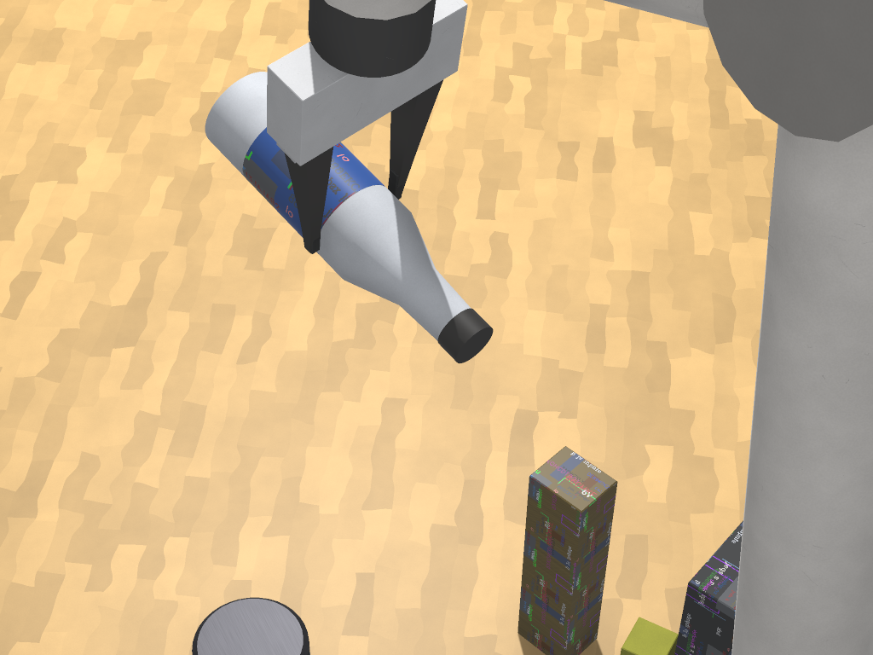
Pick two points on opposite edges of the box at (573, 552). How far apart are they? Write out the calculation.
True size ≈ 5.9 cm
Endpoints: (524, 546), (607, 557)
Size in the image = √((607 − 524)² + (557 − 546)²) = 84 px
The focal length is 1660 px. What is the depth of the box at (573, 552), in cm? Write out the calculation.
Depth = focal length × true size ÷ size in the image = 1660 × 5.9 ÷ 84 = 116.6 cm
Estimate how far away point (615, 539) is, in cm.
131.9
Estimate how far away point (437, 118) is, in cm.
171.0
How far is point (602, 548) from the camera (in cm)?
116.4
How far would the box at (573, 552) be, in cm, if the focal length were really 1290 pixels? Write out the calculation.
Depth = focal length × true size ÷ size in the image = 1290 × 5.9 ÷ 84 = 90.6 cm
